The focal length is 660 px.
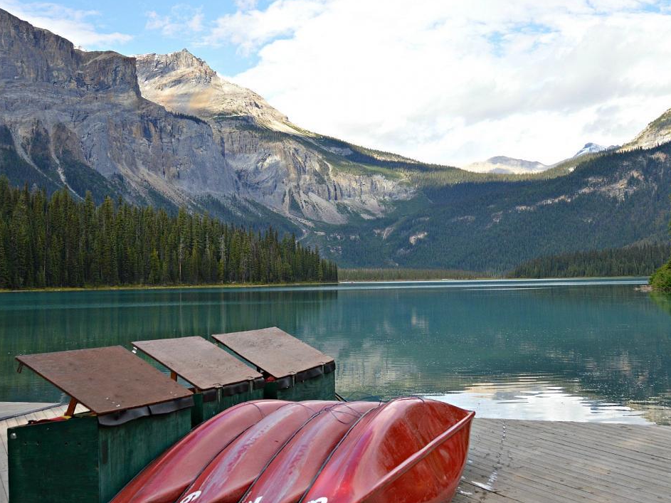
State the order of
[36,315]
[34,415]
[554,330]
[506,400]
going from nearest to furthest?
[34,415] → [506,400] → [554,330] → [36,315]

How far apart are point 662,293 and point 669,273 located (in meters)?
4.76

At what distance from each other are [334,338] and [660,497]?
1315 inches

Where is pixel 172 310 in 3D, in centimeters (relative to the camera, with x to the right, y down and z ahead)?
(-1606, 585, 6550)

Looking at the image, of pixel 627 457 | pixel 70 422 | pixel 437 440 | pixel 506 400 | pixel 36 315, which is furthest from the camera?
pixel 36 315

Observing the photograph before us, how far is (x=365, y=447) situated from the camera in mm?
7245

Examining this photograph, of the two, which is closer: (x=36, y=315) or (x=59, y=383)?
(x=59, y=383)

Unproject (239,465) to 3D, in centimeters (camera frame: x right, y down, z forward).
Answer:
(-103, 231, 711)

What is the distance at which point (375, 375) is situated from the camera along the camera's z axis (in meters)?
26.2

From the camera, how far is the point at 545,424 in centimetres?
1224

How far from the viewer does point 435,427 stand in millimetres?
8355

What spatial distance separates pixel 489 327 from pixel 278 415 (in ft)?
125

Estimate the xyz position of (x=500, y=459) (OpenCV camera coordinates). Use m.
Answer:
(2.51, 3.17, 9.96)

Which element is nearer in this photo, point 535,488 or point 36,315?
point 535,488

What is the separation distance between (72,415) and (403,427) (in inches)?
148

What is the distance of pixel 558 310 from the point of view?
57.7 m

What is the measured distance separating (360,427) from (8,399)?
16525mm

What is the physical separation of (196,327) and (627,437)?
126 ft

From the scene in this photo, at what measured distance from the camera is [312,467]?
279 inches

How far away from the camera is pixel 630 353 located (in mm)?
28815

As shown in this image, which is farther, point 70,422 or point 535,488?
point 535,488

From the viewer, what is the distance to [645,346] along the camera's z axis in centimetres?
3089

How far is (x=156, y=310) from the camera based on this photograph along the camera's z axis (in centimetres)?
6554
